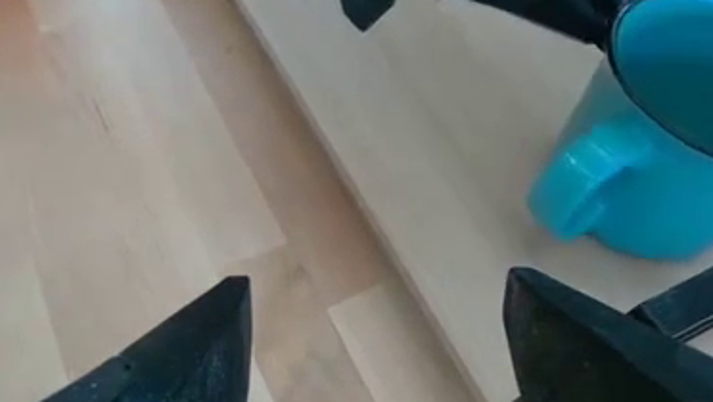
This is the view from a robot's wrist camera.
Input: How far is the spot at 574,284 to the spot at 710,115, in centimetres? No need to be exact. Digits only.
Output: 11
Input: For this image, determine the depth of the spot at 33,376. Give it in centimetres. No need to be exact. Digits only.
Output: 32
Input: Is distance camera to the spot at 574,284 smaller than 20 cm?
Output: No.
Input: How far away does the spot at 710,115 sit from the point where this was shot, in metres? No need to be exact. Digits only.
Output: 0.33
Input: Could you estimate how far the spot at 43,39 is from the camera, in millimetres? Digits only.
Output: 446
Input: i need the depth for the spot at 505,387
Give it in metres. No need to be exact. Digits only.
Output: 0.29
